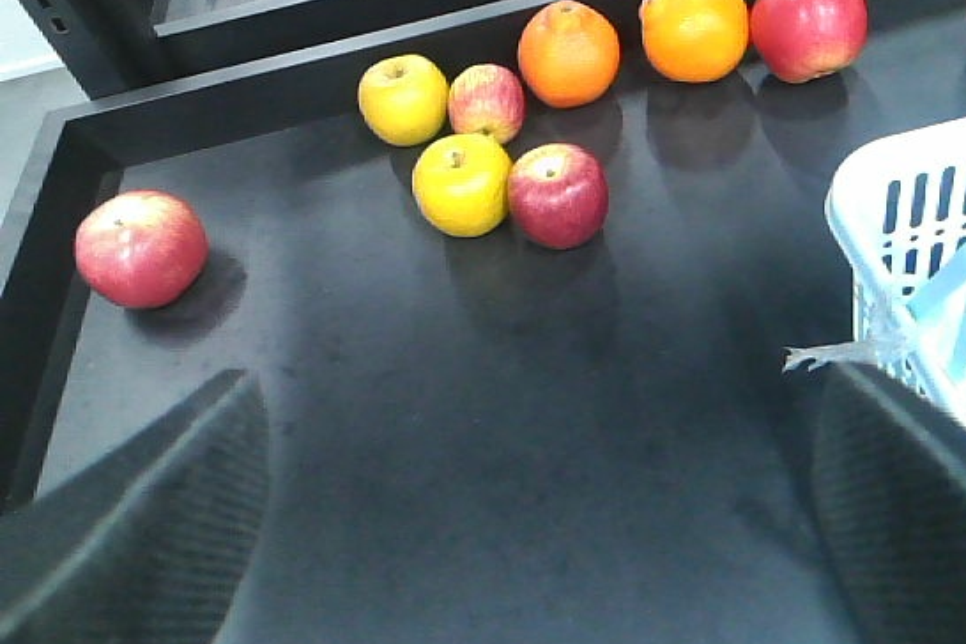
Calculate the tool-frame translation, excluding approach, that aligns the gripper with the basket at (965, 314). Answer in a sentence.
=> In the tool frame, pointing the fingers straight at the basket at (965, 314) calls for a shift of 19.1 cm right and 11.6 cm down.
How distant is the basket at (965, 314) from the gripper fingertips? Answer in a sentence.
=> Right now, the basket at (965, 314) is 33.1 cm from the gripper tips.
